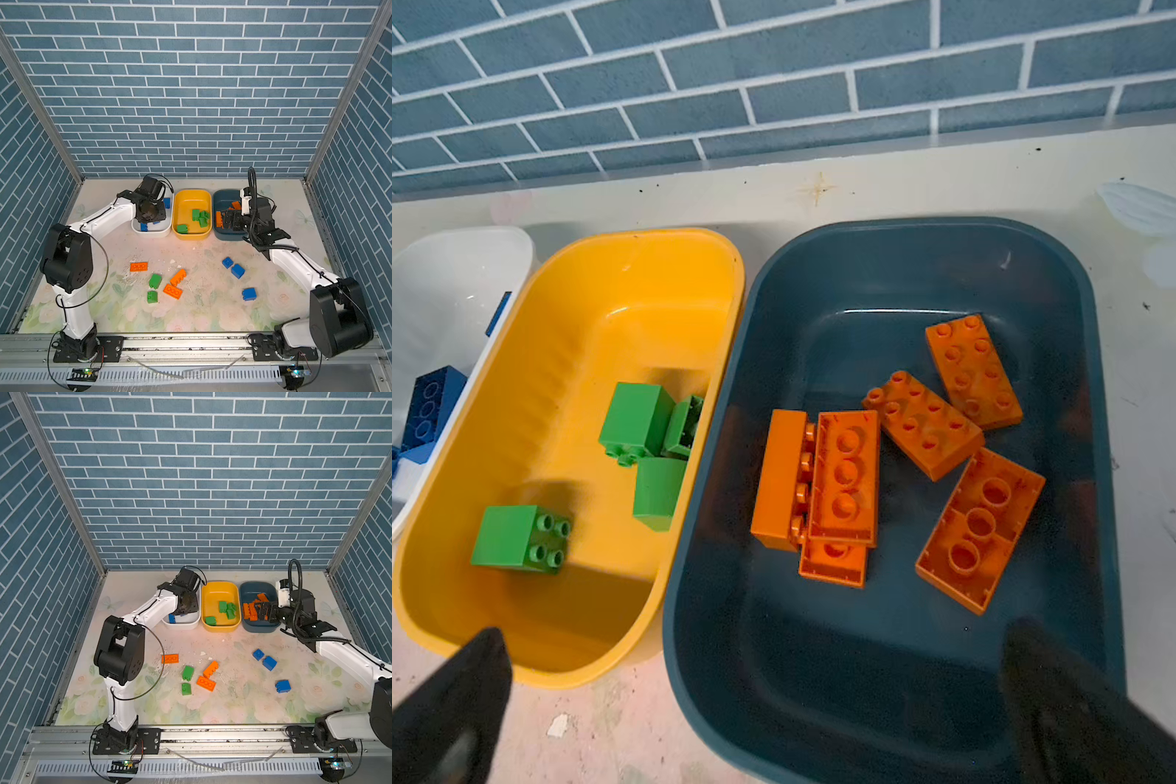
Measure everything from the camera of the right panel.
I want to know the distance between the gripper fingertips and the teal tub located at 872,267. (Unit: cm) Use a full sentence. Right now, the teal tub located at 872,267 is 24.2 centimetres from the gripper tips.
